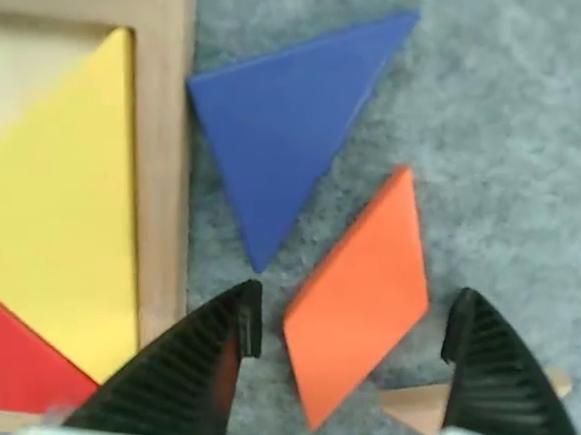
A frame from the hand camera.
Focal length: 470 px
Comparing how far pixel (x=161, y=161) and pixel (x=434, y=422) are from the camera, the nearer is pixel (x=161, y=161).
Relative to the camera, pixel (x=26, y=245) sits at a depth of 11.2 cm.
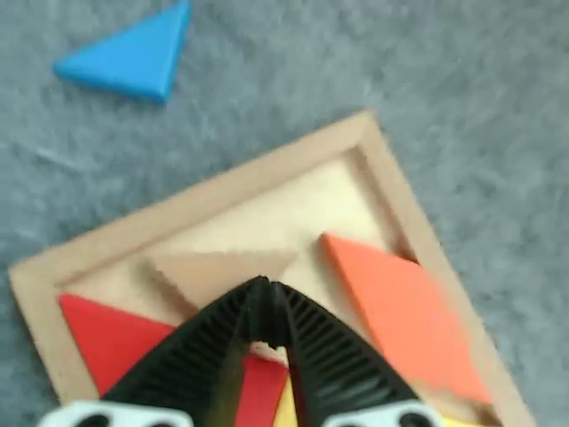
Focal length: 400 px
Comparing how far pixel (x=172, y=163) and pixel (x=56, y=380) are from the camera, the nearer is pixel (x=56, y=380).
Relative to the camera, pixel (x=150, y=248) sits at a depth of 12.3 cm.
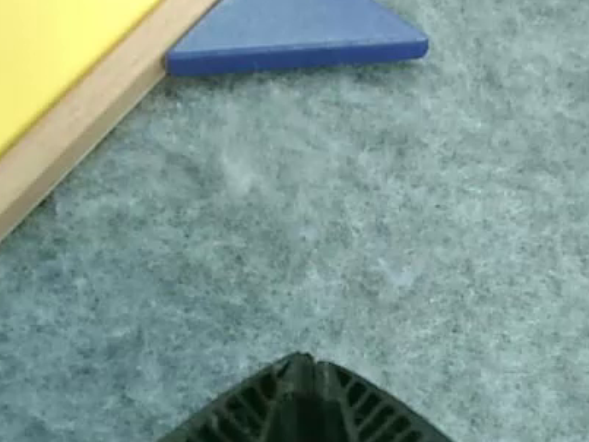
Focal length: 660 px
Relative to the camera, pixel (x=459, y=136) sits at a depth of 17.0 cm.
